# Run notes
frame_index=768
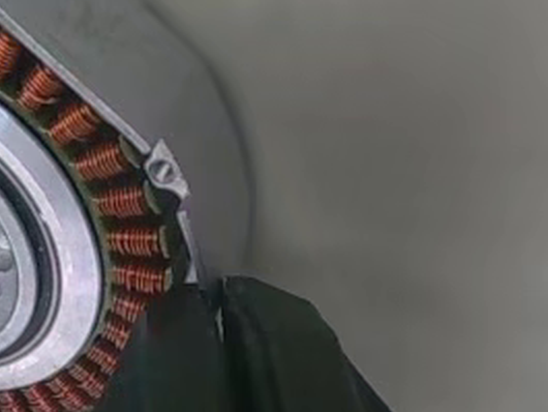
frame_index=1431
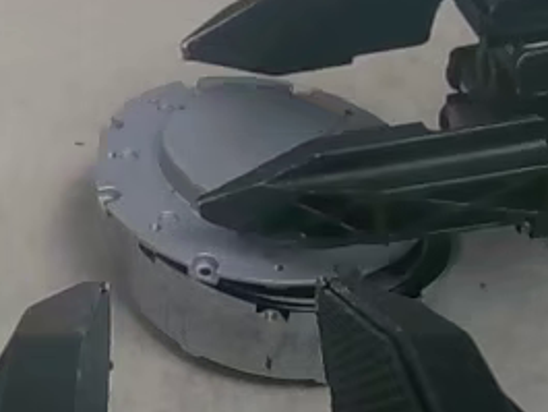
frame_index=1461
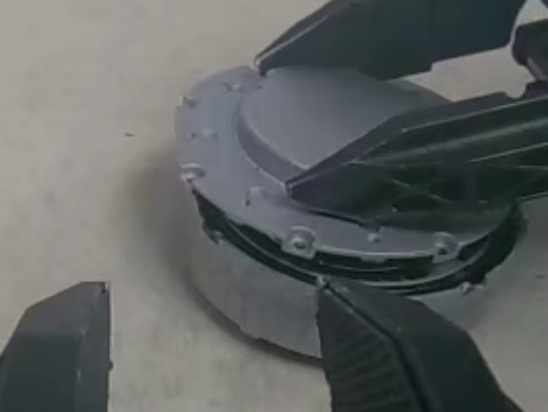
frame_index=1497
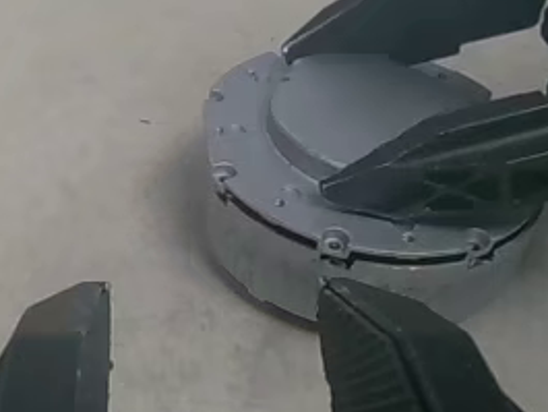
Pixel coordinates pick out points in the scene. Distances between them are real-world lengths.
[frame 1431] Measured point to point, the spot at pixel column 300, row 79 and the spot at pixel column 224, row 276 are 13.3 cm apart.
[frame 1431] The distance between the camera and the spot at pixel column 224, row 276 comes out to 18.5 cm.
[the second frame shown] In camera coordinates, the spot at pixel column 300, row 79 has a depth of 30.2 cm.
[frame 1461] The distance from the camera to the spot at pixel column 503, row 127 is 18.3 cm.
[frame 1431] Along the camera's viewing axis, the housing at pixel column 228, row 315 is 19.0 cm out.
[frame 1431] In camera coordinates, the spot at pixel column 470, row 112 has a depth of 21.5 cm.
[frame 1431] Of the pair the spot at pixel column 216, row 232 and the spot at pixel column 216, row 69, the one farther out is the spot at pixel column 216, row 69.
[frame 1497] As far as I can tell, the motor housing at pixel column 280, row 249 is 19.5 cm from the camera.
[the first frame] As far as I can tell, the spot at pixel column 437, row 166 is 10.0 cm from the camera.
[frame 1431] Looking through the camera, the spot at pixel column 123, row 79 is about 30.0 cm away.
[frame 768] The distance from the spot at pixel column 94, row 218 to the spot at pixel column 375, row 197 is 3.5 cm.
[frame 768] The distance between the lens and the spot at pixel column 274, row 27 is 9.9 cm.
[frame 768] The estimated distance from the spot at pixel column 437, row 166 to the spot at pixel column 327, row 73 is 1.7 cm.
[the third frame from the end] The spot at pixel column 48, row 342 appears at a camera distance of 7.8 cm.
